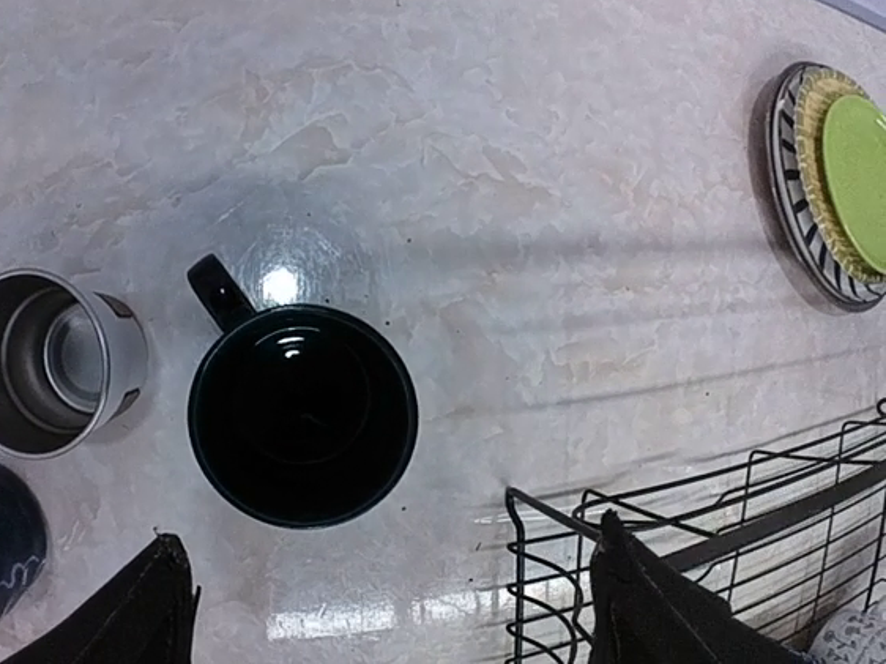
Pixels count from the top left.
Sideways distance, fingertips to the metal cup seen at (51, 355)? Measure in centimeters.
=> To line the gripper up with the metal cup seen at (51, 355), it needs to move 18 centimeters left.
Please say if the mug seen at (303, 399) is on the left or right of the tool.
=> In this image, the mug seen at (303, 399) sits on the gripper's left.
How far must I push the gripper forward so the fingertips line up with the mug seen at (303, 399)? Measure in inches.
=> Along the tool axis, the mug seen at (303, 399) sits beyond the tool tip by 7 inches.
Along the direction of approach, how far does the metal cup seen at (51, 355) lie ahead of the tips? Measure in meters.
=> Only counting the approach direction, the metal cup seen at (51, 355) is forward of the fingertip plane by 0.16 meters.
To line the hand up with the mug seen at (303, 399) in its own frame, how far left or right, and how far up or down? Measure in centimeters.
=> The in-plane displacement from the gripper axis to the mug seen at (303, 399) amounts to 4 centimeters left and 9 centimeters down.
